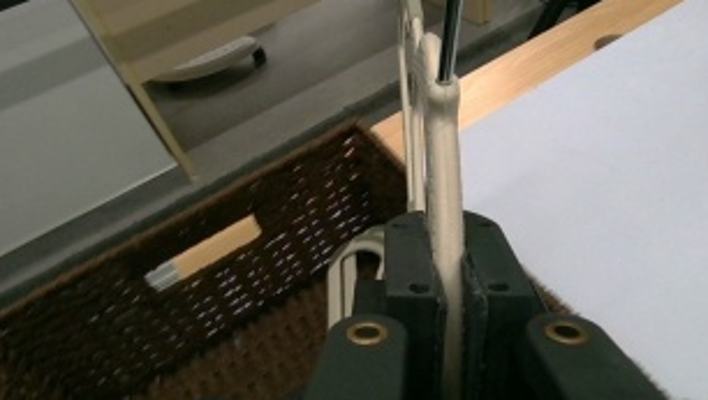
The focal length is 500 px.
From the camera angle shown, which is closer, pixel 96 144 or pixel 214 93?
pixel 96 144

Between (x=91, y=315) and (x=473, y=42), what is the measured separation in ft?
5.477

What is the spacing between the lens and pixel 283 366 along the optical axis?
0.360m

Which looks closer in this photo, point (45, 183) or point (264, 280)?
point (264, 280)

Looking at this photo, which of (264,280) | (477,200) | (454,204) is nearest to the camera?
(454,204)

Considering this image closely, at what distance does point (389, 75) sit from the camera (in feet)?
5.563

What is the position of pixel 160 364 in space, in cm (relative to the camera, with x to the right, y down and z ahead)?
(-14.2, 12.2, 37.4)

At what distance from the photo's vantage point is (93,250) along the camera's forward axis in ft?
4.634

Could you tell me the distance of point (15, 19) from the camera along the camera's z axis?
1.140 meters

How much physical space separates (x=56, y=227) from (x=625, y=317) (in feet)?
4.930

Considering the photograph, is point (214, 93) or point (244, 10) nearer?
point (244, 10)

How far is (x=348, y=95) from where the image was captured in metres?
1.669

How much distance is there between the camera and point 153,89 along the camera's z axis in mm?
1980

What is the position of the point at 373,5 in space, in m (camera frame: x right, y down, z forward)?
(0.084, -0.784, 2.066)

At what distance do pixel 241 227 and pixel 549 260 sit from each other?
277mm

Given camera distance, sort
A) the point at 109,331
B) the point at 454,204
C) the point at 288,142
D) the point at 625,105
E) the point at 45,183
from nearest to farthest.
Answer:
the point at 454,204
the point at 109,331
the point at 625,105
the point at 45,183
the point at 288,142

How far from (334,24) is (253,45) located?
0.351 m

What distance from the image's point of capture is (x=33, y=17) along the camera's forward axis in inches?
45.42

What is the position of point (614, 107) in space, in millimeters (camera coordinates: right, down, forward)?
(252, -90, 474)

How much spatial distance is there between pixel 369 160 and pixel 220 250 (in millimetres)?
185

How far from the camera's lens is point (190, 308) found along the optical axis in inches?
14.34

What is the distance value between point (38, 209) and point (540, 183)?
1.391m

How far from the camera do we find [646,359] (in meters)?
0.305
